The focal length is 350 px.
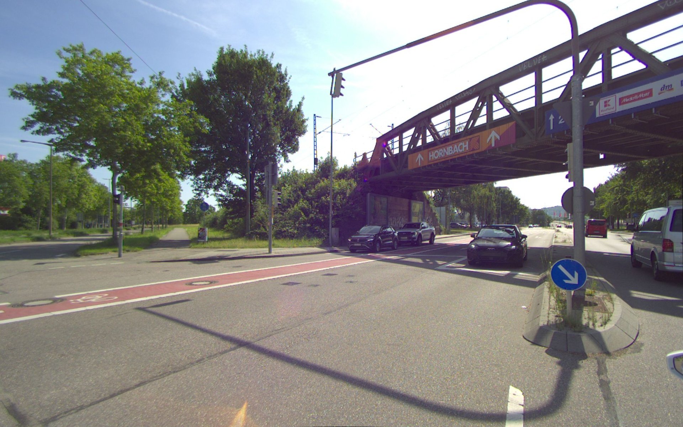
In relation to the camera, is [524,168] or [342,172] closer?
[524,168]

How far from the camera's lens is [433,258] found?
13702mm

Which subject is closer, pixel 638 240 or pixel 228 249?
pixel 638 240

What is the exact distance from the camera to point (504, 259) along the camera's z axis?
41.6 feet

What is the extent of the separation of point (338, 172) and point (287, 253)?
1566cm

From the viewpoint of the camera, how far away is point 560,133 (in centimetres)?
1504

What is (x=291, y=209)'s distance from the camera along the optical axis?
27.7 metres

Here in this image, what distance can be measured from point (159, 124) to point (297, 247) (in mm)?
12231

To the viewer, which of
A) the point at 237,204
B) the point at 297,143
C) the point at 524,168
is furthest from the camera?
the point at 297,143

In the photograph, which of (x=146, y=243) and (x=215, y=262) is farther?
(x=146, y=243)

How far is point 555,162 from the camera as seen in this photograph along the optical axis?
24.9m

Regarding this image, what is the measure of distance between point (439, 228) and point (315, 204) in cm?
2570

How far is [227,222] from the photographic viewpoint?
44.7 m

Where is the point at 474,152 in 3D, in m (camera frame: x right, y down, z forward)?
(7.24, -3.41, 19.46)

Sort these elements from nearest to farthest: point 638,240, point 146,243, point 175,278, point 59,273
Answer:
point 175,278 < point 59,273 < point 638,240 < point 146,243

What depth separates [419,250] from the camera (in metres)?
17.6

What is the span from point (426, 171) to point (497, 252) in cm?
1688

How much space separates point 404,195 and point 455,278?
32887mm

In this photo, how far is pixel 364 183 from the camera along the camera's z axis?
29.8 m

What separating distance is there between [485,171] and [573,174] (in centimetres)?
2020

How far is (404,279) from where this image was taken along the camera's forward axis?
899cm

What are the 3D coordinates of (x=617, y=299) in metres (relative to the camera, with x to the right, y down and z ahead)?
(4.61, 1.35, 5.92)

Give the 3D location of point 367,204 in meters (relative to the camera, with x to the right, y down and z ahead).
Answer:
(1.95, -0.95, 29.14)
